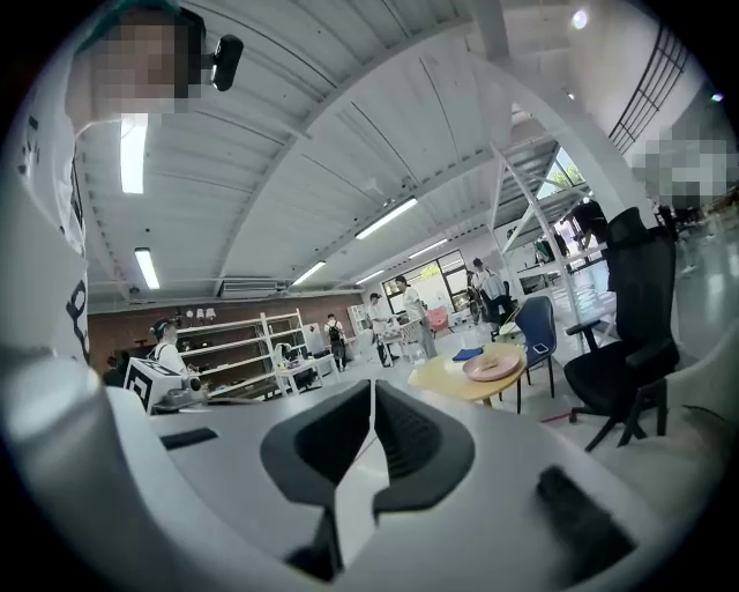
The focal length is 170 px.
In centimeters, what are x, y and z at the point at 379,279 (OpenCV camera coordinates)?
(23.2, -50.8, 534.9)

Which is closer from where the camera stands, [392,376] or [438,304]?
[392,376]

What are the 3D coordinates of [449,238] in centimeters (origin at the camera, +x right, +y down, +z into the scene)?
(244.2, -178.4, 505.0)

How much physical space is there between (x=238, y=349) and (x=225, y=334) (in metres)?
0.490

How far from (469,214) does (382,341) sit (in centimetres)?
398.5

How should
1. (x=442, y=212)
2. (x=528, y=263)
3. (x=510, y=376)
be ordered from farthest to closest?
(x=528, y=263)
(x=442, y=212)
(x=510, y=376)

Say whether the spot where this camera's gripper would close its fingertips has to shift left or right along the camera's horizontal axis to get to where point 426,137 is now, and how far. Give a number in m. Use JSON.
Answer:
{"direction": "right", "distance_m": 0.717}

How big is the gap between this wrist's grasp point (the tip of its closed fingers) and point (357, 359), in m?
5.573

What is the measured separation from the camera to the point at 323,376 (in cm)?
448.0

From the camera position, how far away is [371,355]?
5.231 meters

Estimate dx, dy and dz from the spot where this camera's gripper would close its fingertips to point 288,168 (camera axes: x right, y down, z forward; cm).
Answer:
(-100.4, -159.3, 160.2)

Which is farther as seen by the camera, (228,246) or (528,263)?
(528,263)

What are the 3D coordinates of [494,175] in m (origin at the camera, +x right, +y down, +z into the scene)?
(2.256, -2.212, 2.420)

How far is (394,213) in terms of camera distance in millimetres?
2671

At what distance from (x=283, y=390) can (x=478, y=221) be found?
21.414 ft

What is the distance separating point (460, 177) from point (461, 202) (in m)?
1.520

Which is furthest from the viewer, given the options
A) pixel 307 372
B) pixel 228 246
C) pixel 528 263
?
pixel 528 263

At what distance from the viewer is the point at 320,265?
3.821 metres

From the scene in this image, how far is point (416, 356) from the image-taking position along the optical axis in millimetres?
4001

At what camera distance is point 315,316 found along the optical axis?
17.675ft

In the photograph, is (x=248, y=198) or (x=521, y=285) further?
(x=521, y=285)

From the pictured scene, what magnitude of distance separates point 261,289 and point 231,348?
5.403 ft

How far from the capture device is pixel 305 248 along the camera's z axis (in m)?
3.640

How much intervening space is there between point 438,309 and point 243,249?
5545 mm

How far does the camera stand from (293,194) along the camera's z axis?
7.074 feet

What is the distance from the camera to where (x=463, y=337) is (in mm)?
4288

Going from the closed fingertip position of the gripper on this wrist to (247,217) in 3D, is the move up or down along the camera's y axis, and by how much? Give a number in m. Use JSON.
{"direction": "up", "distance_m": 1.083}
